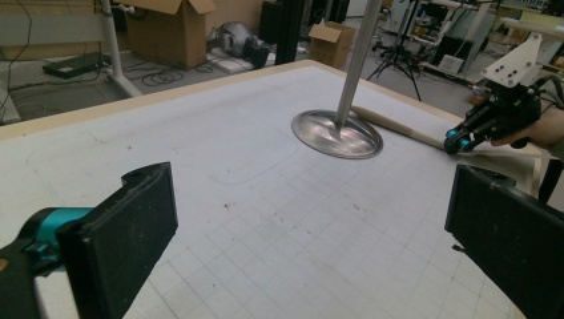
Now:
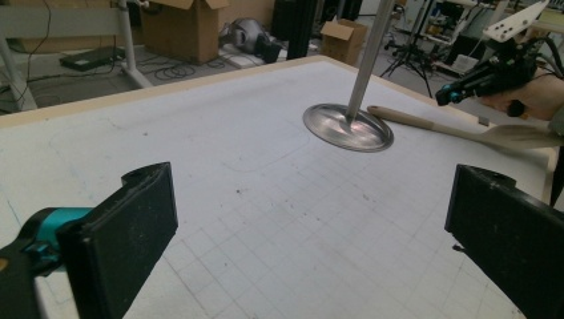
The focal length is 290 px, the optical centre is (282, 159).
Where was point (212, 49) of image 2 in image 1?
[200, 54]
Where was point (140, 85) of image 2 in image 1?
[127, 92]
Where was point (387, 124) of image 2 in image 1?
[376, 129]
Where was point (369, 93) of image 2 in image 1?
[357, 98]
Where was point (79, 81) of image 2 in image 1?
[63, 89]
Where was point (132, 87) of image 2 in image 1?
[118, 93]
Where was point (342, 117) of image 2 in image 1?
[331, 124]
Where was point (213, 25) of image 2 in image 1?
[200, 30]
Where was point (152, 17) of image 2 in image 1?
[137, 23]
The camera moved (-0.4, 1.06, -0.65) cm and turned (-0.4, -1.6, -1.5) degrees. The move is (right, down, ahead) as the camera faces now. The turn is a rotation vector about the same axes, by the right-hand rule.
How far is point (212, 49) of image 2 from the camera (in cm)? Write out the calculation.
Same point in image 1: (200, 54)
Lens distortion: small
With the camera's turn undone = (200, 54) rotated by (0.4, 1.6, 1.5) degrees = (211, 50)
Parallax in x = 211 - 212 = -1 px, too small to triangulate
Depth by eye: about 235.9 cm
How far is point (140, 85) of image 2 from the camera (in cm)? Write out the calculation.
Same point in image 1: (127, 92)
Lens distortion: small
With the camera's turn undone = (127, 92) rotated by (0.4, 1.6, 1.5) degrees = (139, 87)
Parallax in y = 87 - 85 = 2 px, too small to triangulate
Depth by eye: about 177.6 cm
